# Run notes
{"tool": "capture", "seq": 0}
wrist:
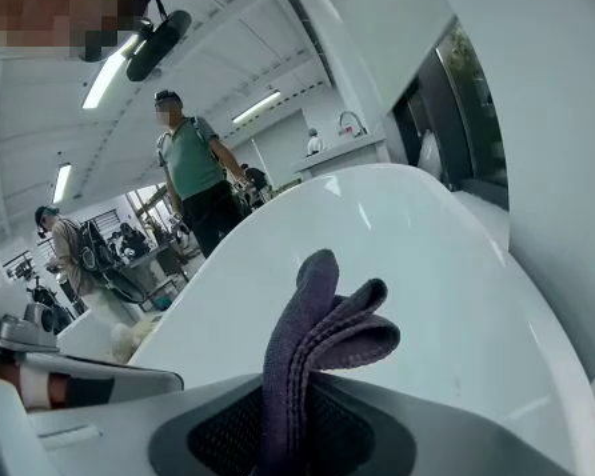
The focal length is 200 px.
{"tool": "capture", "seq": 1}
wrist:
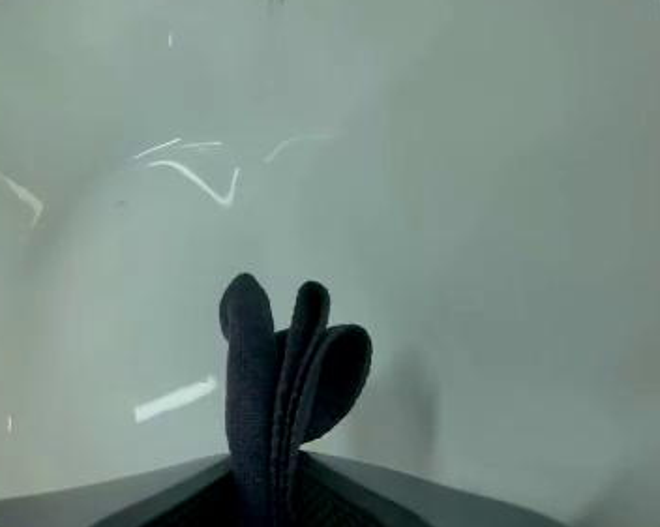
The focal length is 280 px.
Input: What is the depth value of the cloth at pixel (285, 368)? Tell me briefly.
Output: Roughly 9.3 cm from the viewpoint.
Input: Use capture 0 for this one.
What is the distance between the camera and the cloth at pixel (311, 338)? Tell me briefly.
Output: It's roughly 8.7 cm from the lens.
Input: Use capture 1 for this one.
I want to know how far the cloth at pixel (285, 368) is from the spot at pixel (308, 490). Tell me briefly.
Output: They're about 4.3 cm apart.
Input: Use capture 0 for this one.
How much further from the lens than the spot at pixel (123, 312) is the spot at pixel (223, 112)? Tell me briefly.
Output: Around 265.3 cm deeper.
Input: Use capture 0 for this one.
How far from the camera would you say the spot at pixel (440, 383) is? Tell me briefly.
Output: Its depth is about 28.8 cm.
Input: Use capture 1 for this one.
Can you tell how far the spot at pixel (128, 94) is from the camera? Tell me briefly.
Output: Close to 43.7 cm.
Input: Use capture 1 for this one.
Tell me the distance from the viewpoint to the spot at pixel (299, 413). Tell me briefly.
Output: Roughly 8.8 cm from the viewpoint.
